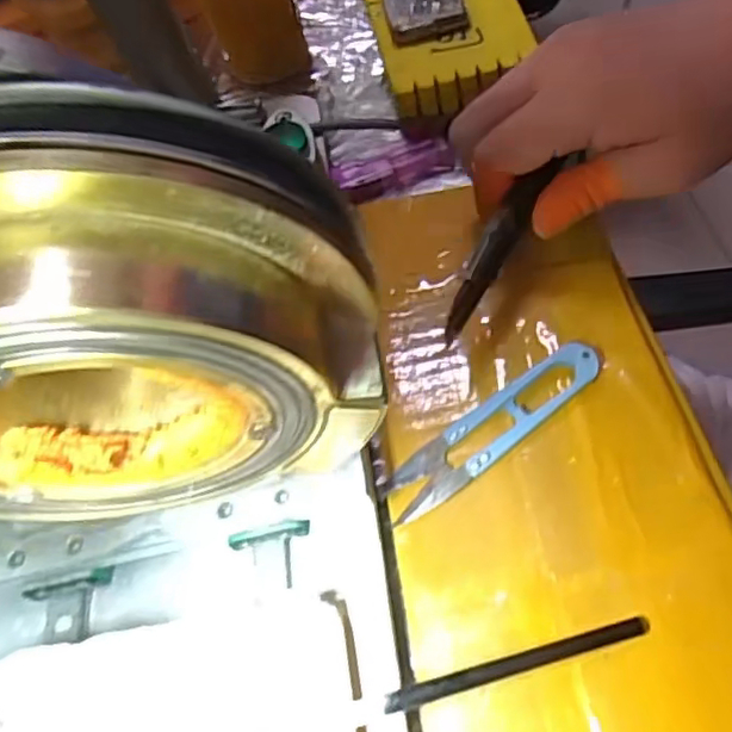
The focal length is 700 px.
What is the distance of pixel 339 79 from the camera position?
42.1 centimetres

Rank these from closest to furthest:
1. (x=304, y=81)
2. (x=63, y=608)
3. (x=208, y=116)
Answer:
(x=208, y=116) < (x=63, y=608) < (x=304, y=81)

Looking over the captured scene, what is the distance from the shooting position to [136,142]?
121 millimetres

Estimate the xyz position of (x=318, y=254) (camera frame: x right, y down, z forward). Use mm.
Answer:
(-9, -24, 146)

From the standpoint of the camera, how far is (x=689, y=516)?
0.260 m

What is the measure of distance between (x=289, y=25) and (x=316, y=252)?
1.045 feet

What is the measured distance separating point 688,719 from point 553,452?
9.5cm

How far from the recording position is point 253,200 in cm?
13.1

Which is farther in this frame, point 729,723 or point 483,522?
point 483,522

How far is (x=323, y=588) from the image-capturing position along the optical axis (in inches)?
10.27

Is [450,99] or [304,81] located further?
[304,81]

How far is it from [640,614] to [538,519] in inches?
1.82

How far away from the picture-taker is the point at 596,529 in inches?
10.43

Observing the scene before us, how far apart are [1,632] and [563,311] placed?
24.6cm

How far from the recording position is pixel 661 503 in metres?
0.264

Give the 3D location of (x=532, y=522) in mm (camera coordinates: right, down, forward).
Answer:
(64, 57, 272)

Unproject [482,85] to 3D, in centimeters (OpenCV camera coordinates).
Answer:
(6.2, -15.0, 35.4)

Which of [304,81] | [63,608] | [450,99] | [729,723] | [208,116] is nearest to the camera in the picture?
[208,116]

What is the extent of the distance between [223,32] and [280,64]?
4.0 cm

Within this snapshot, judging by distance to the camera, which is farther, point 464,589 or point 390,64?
point 390,64

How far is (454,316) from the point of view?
0.279 m

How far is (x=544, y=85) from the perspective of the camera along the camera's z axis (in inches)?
10.49

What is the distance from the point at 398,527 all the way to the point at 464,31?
0.846 feet
